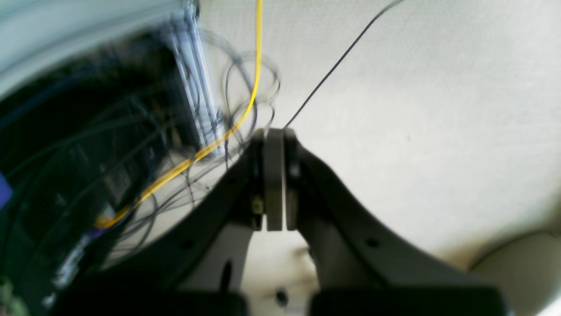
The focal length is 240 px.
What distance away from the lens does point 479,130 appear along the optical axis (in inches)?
15.17

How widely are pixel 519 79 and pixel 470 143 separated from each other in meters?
0.110

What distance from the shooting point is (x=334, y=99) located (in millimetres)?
327

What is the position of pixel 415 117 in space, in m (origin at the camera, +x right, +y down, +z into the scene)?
(0.201, -0.061, 0.357)

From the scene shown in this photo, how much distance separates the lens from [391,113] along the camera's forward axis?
1.146ft

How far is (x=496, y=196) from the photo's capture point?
481 mm

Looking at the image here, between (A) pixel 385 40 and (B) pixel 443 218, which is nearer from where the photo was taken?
(A) pixel 385 40

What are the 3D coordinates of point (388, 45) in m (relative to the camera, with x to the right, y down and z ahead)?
(0.133, -0.138, 0.294)

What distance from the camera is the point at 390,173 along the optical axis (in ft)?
1.363

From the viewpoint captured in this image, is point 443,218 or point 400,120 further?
point 443,218

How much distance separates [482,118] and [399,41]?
20.5 cm

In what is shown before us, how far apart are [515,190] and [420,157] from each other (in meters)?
0.256

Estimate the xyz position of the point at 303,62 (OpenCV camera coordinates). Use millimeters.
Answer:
(28, -114, 287)

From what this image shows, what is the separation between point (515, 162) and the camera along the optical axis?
433mm

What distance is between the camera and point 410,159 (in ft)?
1.320

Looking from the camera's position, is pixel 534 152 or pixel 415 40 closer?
pixel 415 40

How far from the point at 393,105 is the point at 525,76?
19.6 centimetres

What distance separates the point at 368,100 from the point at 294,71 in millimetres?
116

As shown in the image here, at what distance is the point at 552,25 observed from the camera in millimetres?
301

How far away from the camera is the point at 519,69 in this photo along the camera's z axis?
33.3 cm

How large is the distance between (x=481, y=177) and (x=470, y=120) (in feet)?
0.466
